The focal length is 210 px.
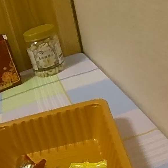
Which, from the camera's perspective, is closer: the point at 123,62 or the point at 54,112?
the point at 54,112

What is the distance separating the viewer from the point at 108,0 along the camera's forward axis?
0.42 m

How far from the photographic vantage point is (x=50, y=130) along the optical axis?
0.36m

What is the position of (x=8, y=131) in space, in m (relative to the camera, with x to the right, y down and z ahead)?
(-0.132, 0.080, 0.355)

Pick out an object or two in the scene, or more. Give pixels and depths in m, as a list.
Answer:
- orange tray (55, 113): 0.355 m

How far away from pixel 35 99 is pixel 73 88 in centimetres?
10.1

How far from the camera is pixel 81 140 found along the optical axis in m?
0.37

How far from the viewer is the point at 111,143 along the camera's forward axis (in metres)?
0.28

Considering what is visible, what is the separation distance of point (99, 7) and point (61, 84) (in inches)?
8.83

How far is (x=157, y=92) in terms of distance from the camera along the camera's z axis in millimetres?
345

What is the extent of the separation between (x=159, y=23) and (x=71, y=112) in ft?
0.66

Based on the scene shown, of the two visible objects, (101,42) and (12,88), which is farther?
(12,88)

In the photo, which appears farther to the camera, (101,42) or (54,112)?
(101,42)

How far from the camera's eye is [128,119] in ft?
1.32

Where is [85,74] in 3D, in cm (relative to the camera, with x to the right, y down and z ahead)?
(0.3, -2.6, 59.5)

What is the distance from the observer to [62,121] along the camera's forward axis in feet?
1.18

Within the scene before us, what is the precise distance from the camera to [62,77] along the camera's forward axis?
605mm

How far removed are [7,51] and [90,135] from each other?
13.95 inches
